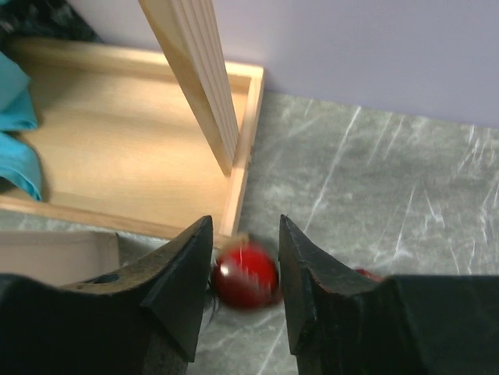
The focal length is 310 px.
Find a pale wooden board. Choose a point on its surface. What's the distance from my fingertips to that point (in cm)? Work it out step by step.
Where the fingertips would meet: at (244, 224), depth ≈ 14.9 cm
Pale wooden board: at (122, 148), depth ≈ 42.9 cm
Forward = object depth - fingertip depth = 42.9 - 14.9 = 28.0 cm
Right of the fingertips ≈ -18.2 cm
Down from the fingertips ≈ -7.2 cm
Total distance = √(forward² + right² + down²) = √(28.0² + (-18.2)² + (-7.2)²) = 34.2 cm
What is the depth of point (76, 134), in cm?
43.4
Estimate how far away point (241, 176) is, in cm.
36.9
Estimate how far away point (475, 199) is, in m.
0.409
